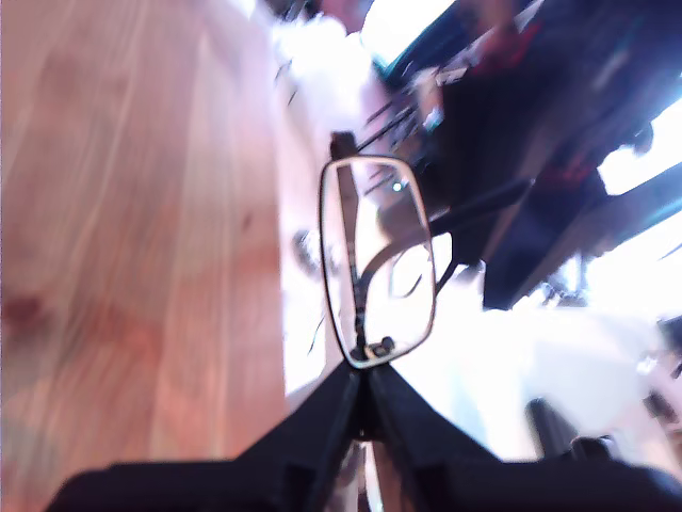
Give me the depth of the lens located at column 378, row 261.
Its depth is about 11.9 centimetres.
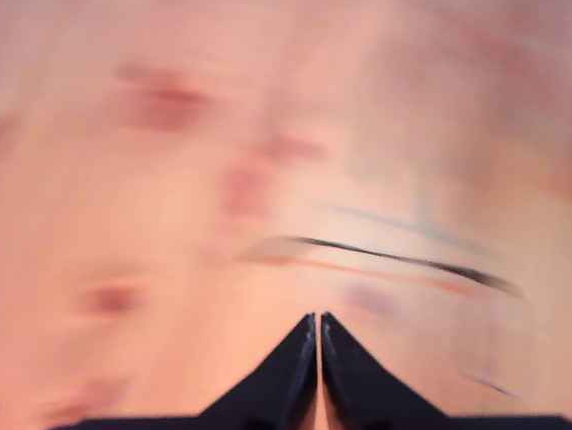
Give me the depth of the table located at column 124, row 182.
Its depth is about 33.4 centimetres.
